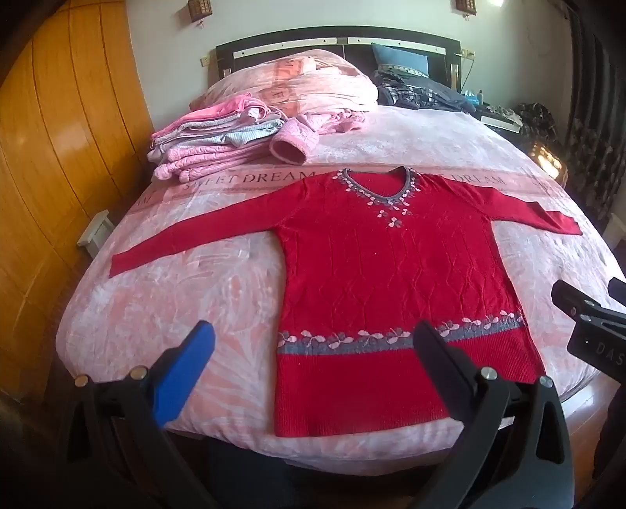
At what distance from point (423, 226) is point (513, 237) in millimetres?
236

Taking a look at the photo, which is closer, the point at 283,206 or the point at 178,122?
the point at 283,206

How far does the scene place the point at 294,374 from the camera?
0.926 ft

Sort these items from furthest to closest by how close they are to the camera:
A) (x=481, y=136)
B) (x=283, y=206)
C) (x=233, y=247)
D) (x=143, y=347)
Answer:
(x=481, y=136) > (x=283, y=206) > (x=233, y=247) > (x=143, y=347)

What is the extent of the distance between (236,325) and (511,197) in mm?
753

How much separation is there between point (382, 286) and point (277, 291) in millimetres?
166

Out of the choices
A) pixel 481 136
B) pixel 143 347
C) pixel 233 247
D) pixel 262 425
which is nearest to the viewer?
pixel 262 425

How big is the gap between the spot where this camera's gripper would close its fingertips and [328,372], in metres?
0.189

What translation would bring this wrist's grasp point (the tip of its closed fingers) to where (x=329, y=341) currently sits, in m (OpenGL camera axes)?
(0.021, -0.079, -0.182)

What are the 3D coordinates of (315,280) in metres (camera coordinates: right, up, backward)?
(0.001, -0.037, -0.382)

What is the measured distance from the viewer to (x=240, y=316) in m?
0.353

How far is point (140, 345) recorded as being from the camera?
31.8cm

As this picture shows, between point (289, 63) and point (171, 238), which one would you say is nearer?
point (171, 238)

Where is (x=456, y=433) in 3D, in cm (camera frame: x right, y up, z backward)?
(17.6, -21.7, -19.7)

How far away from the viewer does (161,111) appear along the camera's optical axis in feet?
5.418

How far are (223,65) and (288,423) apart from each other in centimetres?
219.7

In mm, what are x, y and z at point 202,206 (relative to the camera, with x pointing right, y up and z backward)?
(-296, 136, -580)

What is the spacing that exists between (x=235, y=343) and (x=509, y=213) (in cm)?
66.4

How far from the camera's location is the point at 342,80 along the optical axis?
884 mm

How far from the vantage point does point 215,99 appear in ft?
3.118

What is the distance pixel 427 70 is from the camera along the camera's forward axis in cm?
126.6

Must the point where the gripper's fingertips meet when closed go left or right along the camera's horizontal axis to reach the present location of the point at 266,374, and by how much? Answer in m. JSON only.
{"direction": "left", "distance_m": 0.064}

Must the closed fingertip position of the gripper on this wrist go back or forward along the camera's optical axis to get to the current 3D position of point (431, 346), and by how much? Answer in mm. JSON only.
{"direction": "back", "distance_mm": 39}

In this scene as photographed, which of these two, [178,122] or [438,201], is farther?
[178,122]

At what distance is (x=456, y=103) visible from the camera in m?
1.153

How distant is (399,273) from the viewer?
0.375 metres

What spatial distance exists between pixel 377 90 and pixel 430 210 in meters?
1.115
